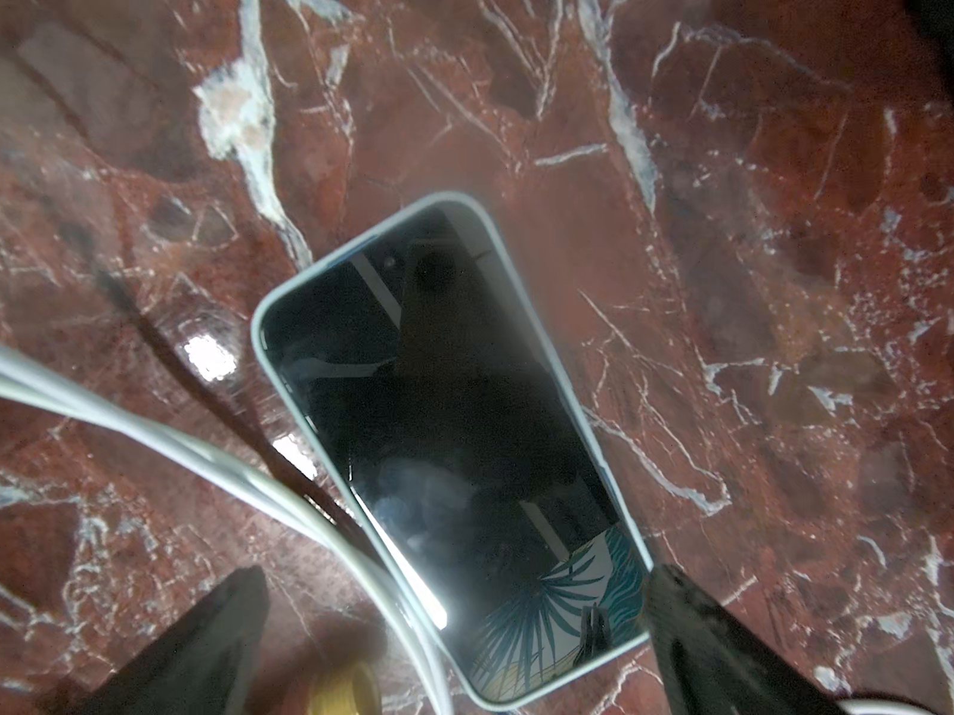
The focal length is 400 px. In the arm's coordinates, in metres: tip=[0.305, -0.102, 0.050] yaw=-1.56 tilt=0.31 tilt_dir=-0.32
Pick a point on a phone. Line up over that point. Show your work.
Phone: pixel (403, 348)
Spot straight below the gripper: (441, 499)
Gap right in the image: about -0.012 m
Gap up in the image: about 0.046 m
Image right, in the arm's axes = (cos(yaw), sin(yaw)) = (cos(-1.56), sin(-1.56)) = (0.011, -1.000)
Image up, in the arm's axes = (-sin(yaw), cos(yaw)) = (1.000, 0.011)
Move = gap right * image right + gap up * image up = -0.012 * (0.011, -1.000) + 0.046 * (1.000, 0.011) = (0.046, 0.013) m
New position = tip + move = (0.305, -0.102) + (0.046, 0.013) = (0.351, -0.089) m
Length of the move = sqrt(0.046^2 + 0.013^2) = 0.048 m
Lined up to begin with (within 0.02 m)? 0.048 >= 0.02, so no
